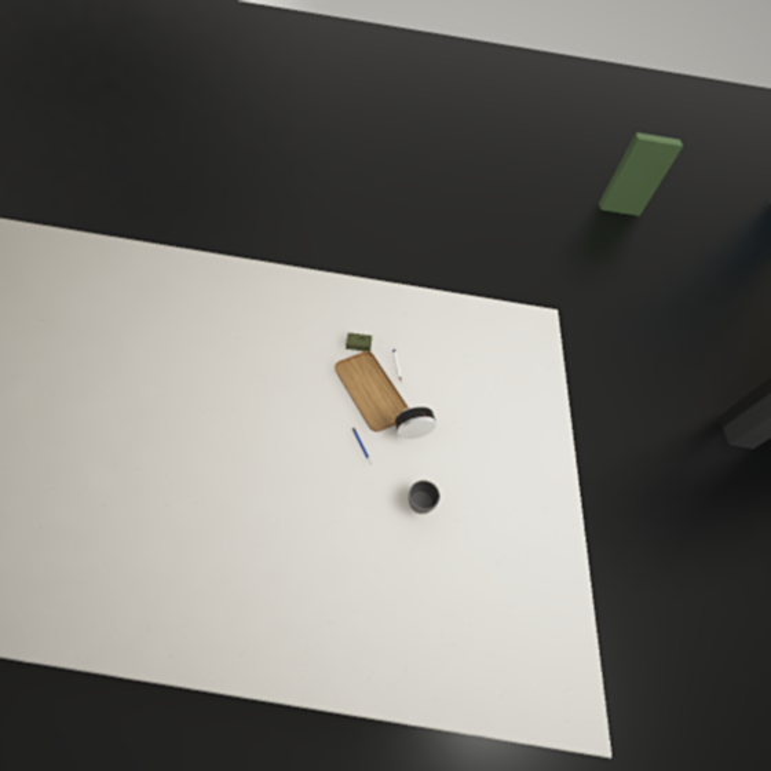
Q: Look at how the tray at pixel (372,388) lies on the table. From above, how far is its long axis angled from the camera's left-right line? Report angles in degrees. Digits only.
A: 61
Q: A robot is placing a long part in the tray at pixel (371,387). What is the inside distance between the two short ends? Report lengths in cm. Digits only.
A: 20.3
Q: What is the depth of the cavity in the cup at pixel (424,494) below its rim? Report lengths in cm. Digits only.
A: 3.9
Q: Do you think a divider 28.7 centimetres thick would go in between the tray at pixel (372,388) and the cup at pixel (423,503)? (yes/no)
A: No.
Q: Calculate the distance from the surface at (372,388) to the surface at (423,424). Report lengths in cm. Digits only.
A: 17.3
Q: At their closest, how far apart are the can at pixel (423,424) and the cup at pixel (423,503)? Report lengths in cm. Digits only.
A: 11.1
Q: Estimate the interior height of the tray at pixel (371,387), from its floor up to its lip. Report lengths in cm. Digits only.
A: 1.1
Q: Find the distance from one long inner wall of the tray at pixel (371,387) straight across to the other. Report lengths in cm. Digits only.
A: 9.9
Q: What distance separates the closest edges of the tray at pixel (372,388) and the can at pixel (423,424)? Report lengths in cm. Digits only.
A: 0.9
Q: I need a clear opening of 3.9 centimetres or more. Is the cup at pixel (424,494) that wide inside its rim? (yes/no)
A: Yes.
